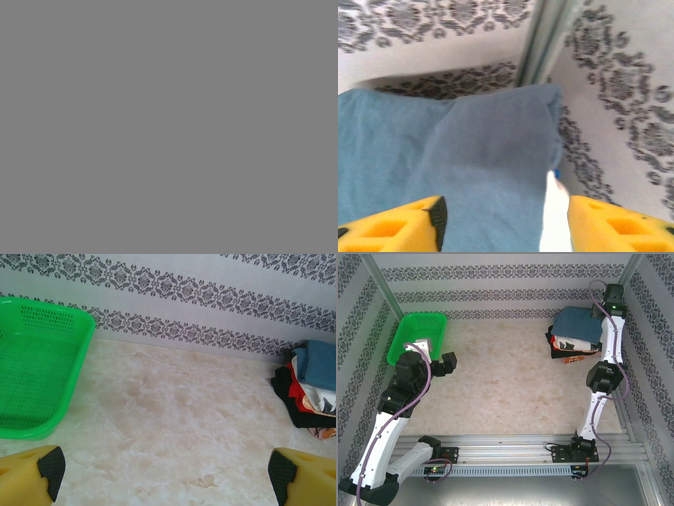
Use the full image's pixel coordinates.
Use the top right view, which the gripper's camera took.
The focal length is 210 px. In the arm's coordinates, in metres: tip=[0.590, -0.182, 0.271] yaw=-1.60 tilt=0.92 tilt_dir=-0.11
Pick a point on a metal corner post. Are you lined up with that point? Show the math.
Metal corner post: pixel (540, 42)
Where the gripper would land if lowered straight down: (496, 216)
Offset right in the image: about 0.057 m
Offset up in the image: about 0.216 m
Image right, in the arm's axes = (cos(yaw), sin(yaw)) = (cos(-1.60), sin(-1.60)) = (-0.029, -1.000)
Image up, in the arm's axes = (-sin(yaw), cos(yaw)) = (1.000, -0.029)
Move = offset right * image right + offset up * image up = 0.057 * (-0.029, -1.000) + 0.216 * (1.000, -0.029) = (0.214, -0.063) m
Goal = tip + move = (0.590, -0.182) + (0.214, -0.063) = (0.804, -0.245) m
Length of the move = sqrt(0.214^2 + (-0.063)^2) = 0.223 m
Lined up (within 0.02 m)? 0.223 >= 0.02, so no
